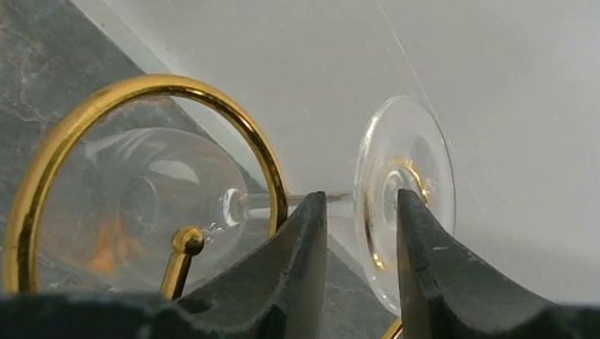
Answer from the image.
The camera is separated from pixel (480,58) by 41.1 centimetres.
